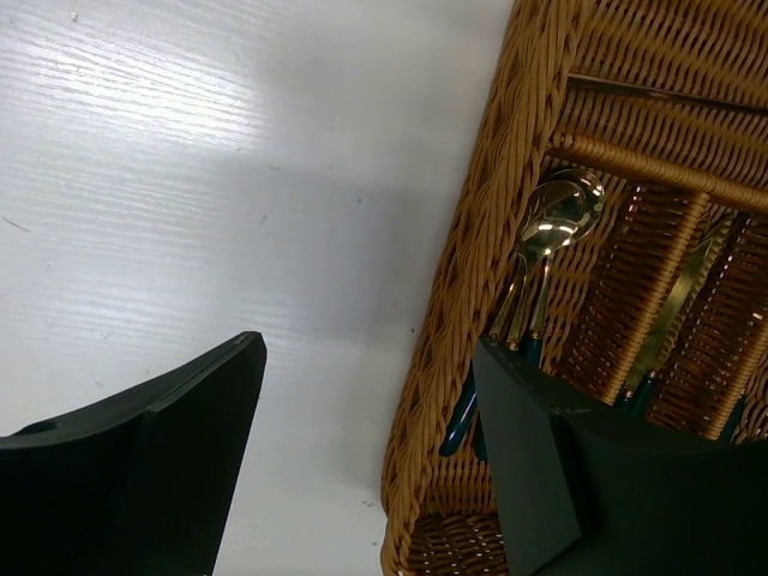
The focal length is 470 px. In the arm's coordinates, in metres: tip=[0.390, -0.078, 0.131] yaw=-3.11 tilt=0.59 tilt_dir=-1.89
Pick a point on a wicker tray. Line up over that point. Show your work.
Wicker tray: pixel (700, 159)
Spot straight below the gripper: (326, 253)
Error right in the picture ≈ 0.222 m
Error up in the picture ≈ 0.050 m
Picture right, in the arm's axes = (cos(yaw), sin(yaw)) = (cos(-3.11), sin(-3.11)) = (-1.000, -0.032)
Picture up, in the arm's axes = (-sin(yaw), cos(yaw)) = (0.032, -1.000)
Move = error right × picture right + error up × picture up = 0.222 × (-1.000, -0.032) + 0.050 × (0.032, -1.000) = (-0.220, -0.057) m
New position = tip + move = (0.390, -0.078) + (-0.220, -0.057) = (0.170, -0.135) m
Distance to move = √((-0.220)² + (-0.057)²) = 0.227 m
Already lined up (within 0.02 m)? 0.227 ≥ 0.02, so no
